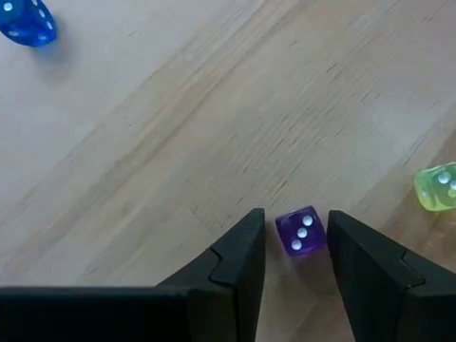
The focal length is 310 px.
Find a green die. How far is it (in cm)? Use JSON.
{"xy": [445, 186], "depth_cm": 9.5}
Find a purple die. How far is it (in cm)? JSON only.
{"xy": [300, 233], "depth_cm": 9.9}
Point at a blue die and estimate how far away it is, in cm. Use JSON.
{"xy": [24, 22], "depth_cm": 10.4}
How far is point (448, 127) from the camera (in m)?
0.10
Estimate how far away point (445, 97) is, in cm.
10.5
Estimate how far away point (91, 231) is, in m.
0.10
